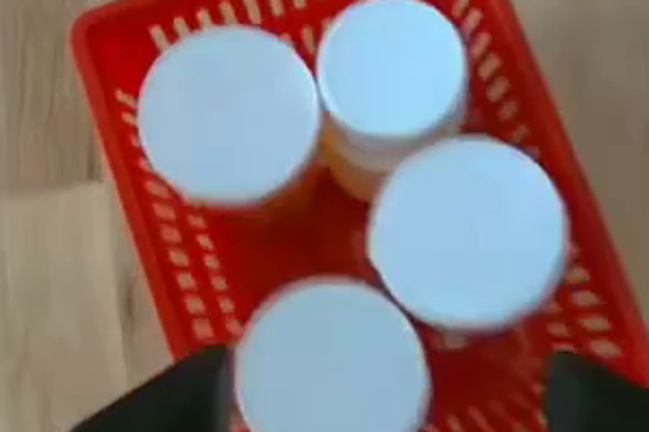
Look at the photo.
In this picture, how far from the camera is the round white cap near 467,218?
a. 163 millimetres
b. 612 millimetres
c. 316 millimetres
a
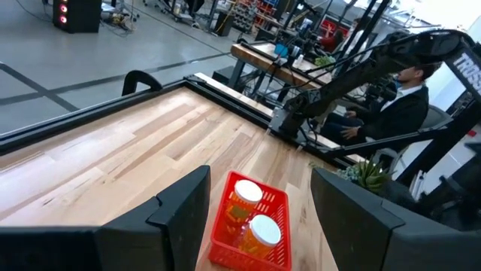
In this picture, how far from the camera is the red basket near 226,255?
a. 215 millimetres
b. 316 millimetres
b
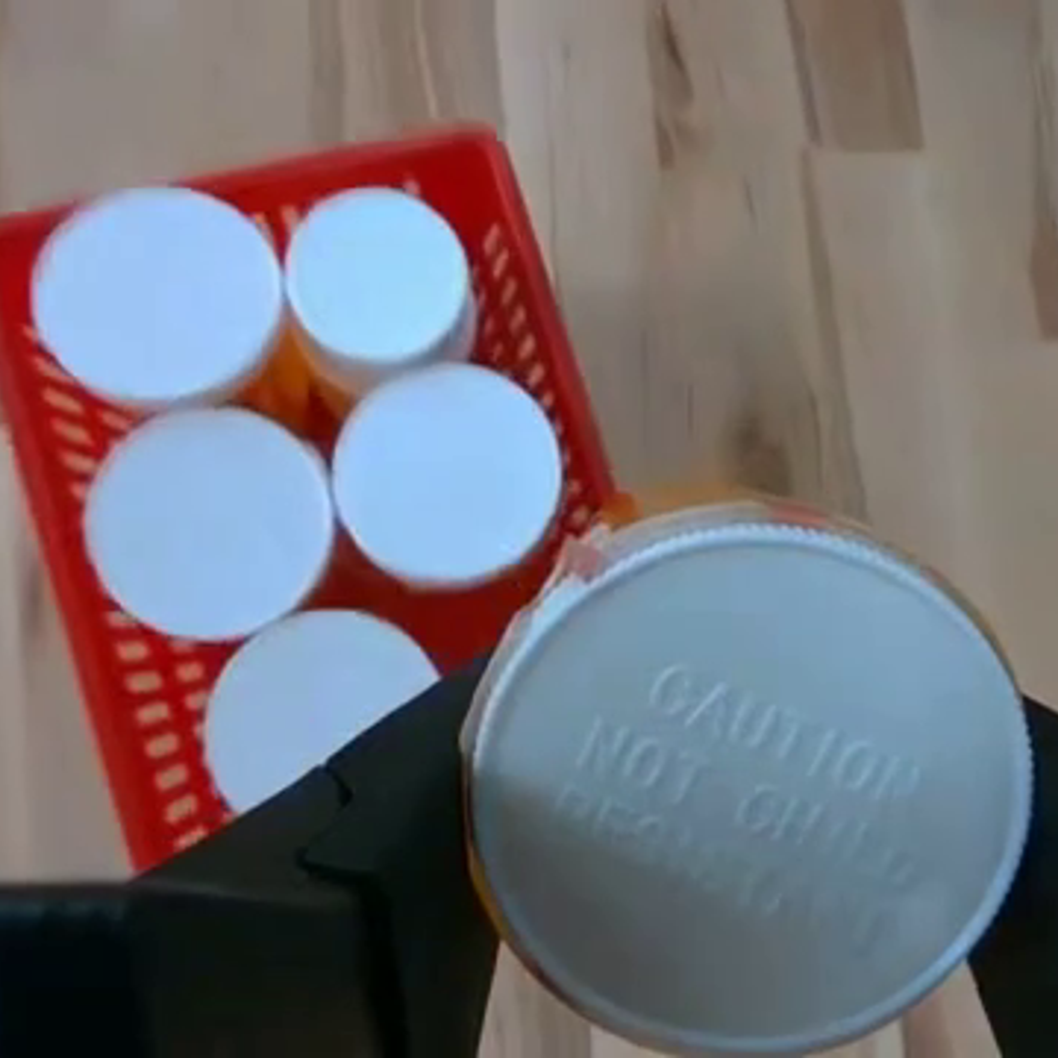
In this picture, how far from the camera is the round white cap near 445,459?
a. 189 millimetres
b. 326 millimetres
a
